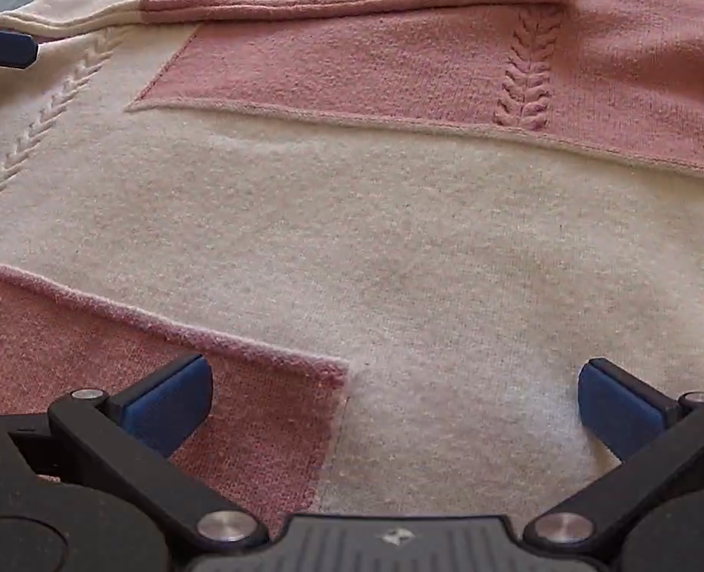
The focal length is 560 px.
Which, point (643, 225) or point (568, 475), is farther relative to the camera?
point (643, 225)

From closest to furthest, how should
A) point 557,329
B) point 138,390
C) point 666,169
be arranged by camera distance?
point 138,390 < point 557,329 < point 666,169

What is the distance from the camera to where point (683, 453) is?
70 mm

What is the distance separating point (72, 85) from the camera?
26.9 cm

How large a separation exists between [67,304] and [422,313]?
124 millimetres

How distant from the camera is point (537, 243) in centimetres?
17.9

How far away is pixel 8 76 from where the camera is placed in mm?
278

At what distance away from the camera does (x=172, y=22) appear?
0.284 m

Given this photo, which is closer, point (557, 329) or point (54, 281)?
point (557, 329)

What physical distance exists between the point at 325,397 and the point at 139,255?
0.087m

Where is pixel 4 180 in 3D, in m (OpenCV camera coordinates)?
(-0.169, -0.046, 0.236)

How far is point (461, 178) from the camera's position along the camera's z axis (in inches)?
7.77

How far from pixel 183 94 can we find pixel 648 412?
226 millimetres

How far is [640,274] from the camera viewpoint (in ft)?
0.547

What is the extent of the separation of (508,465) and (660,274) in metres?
0.080

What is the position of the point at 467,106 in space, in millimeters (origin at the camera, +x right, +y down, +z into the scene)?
(45, -71, 216)

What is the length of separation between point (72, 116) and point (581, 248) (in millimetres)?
241

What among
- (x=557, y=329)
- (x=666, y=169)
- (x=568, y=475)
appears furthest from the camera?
(x=666, y=169)

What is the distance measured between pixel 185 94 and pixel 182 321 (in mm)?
119

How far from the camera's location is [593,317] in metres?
0.162

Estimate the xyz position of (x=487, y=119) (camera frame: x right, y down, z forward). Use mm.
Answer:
(52, -64, 210)

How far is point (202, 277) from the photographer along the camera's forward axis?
0.611 feet

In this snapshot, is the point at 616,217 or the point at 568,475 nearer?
the point at 568,475
